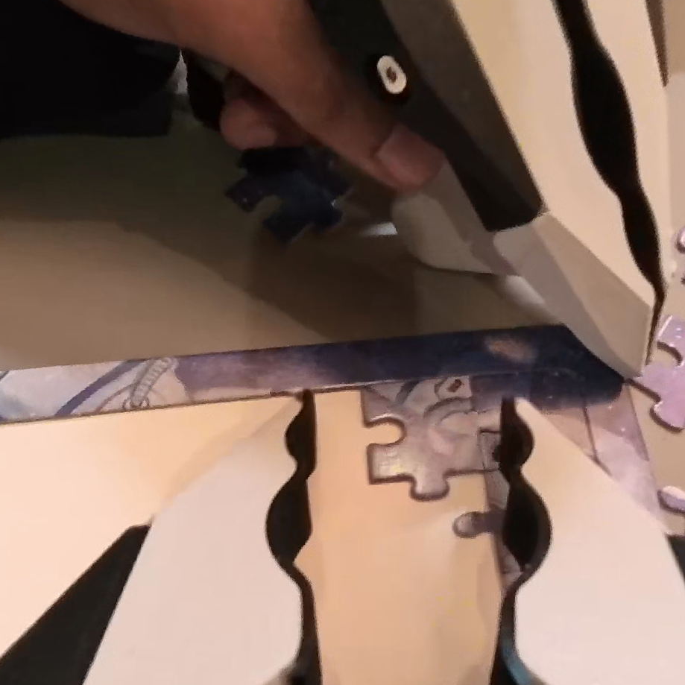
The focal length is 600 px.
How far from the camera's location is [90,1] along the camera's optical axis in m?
0.153

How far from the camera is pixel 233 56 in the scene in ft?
0.448

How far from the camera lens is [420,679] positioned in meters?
0.129

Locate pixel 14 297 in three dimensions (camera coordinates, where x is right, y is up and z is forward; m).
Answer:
(-0.090, 0.009, 0.186)

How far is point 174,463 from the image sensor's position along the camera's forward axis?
0.522 feet

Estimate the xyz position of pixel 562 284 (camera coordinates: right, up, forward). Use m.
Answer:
(0.050, 0.011, 0.133)

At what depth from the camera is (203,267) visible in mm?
189

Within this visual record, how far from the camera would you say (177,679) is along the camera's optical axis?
2.60 inches

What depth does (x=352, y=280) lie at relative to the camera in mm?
185

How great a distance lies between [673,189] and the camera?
0.649 ft

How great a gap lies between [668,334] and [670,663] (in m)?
0.131

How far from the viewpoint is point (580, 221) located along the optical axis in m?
0.126

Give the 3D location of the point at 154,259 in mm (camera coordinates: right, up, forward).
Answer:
(-53, 21, 191)
